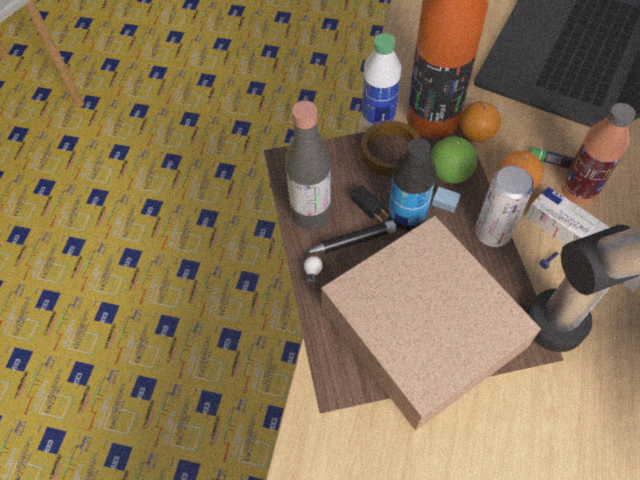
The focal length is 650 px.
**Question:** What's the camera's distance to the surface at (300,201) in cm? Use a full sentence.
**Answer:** Judging by eye, the surface at (300,201) is 90.6 cm from the camera.

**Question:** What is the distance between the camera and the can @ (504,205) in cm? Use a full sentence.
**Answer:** Relative to the camera, the can @ (504,205) sits at a depth of 85.1 cm.

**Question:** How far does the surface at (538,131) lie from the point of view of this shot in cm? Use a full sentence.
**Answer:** Seen from the camera, the surface at (538,131) lies at a depth of 105.3 cm.

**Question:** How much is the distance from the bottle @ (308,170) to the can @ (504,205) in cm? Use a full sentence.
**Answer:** distance from the bottle @ (308,170) to the can @ (504,205) is roughly 26.1 cm

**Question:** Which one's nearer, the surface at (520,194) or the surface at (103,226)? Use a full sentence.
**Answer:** Comparing the surface at (520,194) with the surface at (103,226), the nearer to the camera is the surface at (520,194).

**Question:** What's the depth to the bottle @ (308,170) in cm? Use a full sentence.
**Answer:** The distance from the camera to the bottle @ (308,170) is 84.4 cm.

